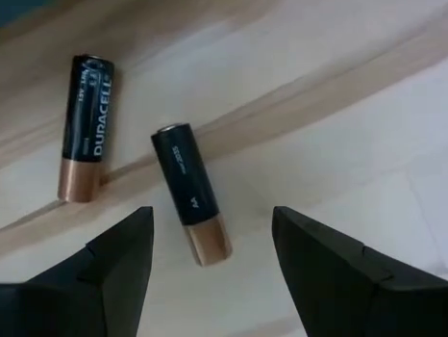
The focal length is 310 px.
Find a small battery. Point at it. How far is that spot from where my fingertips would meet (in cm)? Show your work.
Where the fingertips would meet: pixel (212, 221), depth ~ 11.0 cm
Small battery: pixel (175, 144), depth ~ 11.0 cm
Forward = object depth - fingertip depth = 11.0 - 11.0 = 0.0 cm
Right of the fingertips ~ -1.3 cm
Down from the fingertips ~ -2.7 cm
Straight-line distance = sqrt(forward**2 + right**2 + down**2) = sqrt(0.0**2 + (-1.3)**2 + (-2.7)**2) = 3.0 cm
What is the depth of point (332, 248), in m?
0.071
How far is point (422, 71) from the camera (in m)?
0.104
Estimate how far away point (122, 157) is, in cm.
12.1
